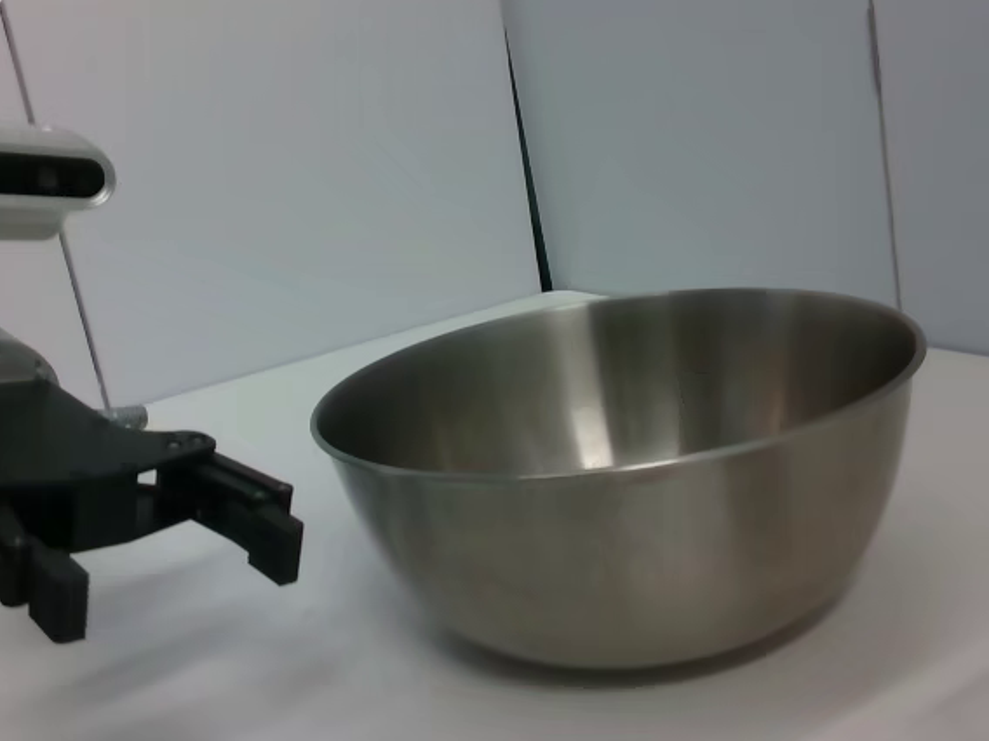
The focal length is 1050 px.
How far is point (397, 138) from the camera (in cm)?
91.2
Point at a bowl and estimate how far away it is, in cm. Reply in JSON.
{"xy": [624, 482], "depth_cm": 29.8}
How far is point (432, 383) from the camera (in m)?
0.462
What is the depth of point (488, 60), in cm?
93.8
